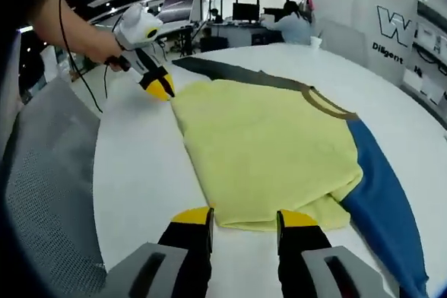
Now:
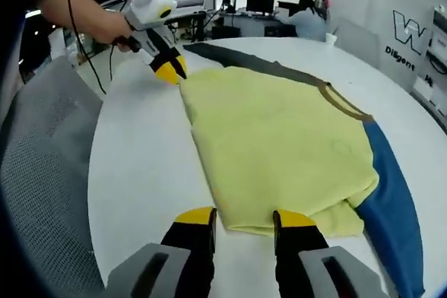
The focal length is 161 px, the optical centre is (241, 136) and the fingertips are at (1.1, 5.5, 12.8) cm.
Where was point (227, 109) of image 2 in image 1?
[215, 119]
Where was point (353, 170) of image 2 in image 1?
[337, 167]
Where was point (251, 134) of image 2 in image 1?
[238, 141]
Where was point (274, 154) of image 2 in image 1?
[260, 158]
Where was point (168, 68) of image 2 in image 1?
[157, 86]
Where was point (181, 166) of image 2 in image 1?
[175, 173]
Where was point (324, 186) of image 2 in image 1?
[307, 183]
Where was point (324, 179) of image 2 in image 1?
[307, 177]
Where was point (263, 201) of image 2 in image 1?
[250, 200]
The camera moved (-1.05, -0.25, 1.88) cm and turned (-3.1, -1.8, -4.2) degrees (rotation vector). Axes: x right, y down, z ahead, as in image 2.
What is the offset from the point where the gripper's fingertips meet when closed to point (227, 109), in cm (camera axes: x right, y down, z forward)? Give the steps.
Match in image 1: (215, 119)
Lens distortion: small
Corrected for the turn = (215, 119) rotated by (3.1, 1.8, 4.2) degrees = (222, 109)
Disparity in x = 222 - 227 = -5 px, too small to triangulate
Depth: about 22.8 cm
Right of the camera = (x - centre x) * depth / focal length = (227 - 241) * 22.8 / 161 = -2.0 cm
Down from the camera = (y - centre y) * depth / focal length = (109 - 136) * 22.8 / 161 = -3.8 cm
From the fingertips = (right, down, depth) - fingertips = (-2.0, -3.8, 22.8) - (1.1, 5.5, 12.8) = (-3.1, -9.3, 10.0) cm
Would closing now pinch that exact spot? no
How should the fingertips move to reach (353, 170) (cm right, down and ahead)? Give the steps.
Match in image 1: (337, 167)
Lens distortion: too large to triangulate
Depth: about 15.3 cm
Right of the camera: about 13.2 cm
Down from the camera: about 4.0 cm
From the fingertips = (right, down, depth) - fingertips = (13.2, 4.0, 15.3) - (1.1, 5.5, 12.8) = (12.1, -1.5, 2.5) cm
Would closing now pinch that exact spot? no
